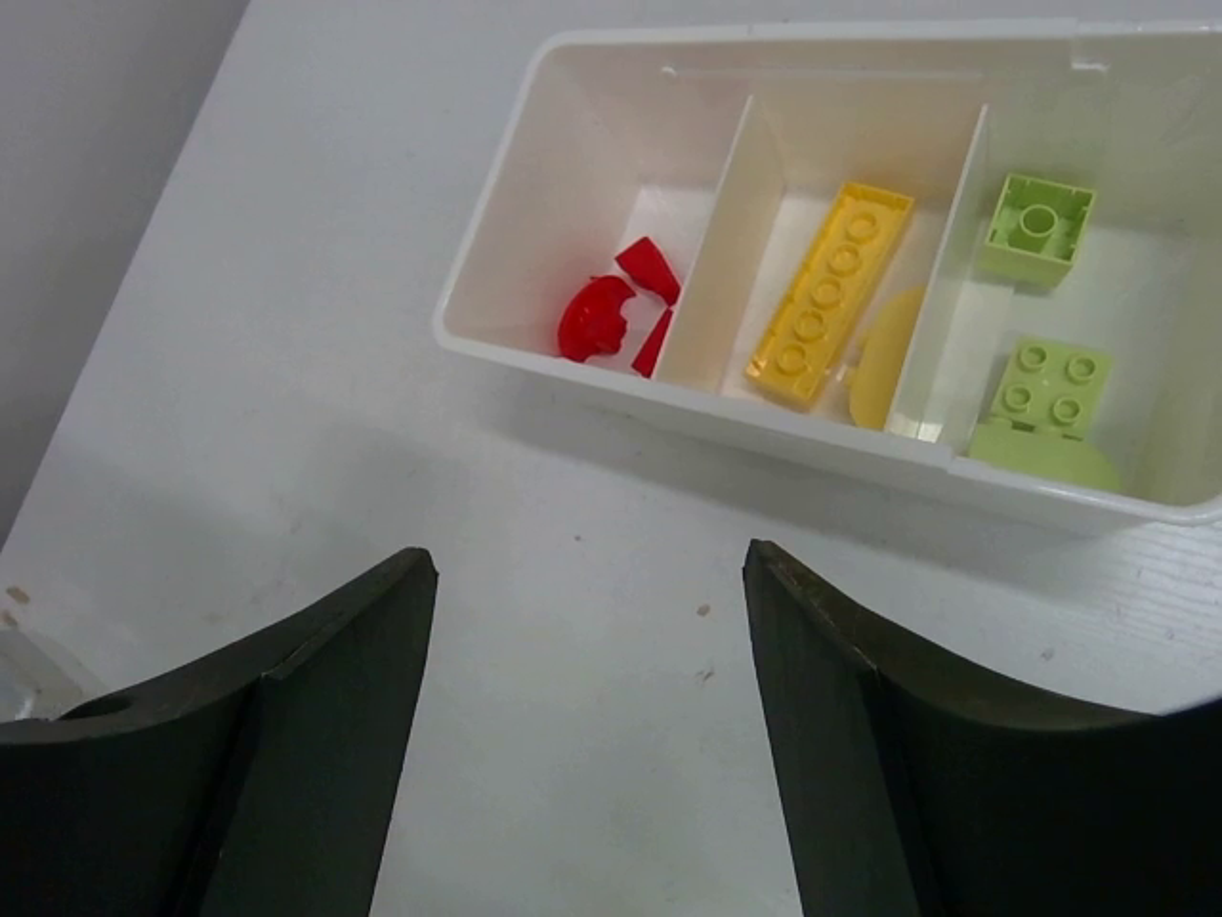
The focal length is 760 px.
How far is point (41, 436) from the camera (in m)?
0.625
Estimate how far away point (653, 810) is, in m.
0.311
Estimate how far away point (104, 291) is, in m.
0.633
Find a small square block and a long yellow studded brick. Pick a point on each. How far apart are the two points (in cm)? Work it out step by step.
Small square block: pixel (1037, 228), depth ~ 28.4 cm
Long yellow studded brick: pixel (833, 285), depth ~ 31.8 cm
Difference across the image ~ 7.0 cm
Depth difference = 31.8 - 28.4 = 3.4 cm
Straight-line distance = sqrt(difference across the image**2 + depth difference**2) = sqrt(7.0**2 + 3.4**2) = 7.8 cm
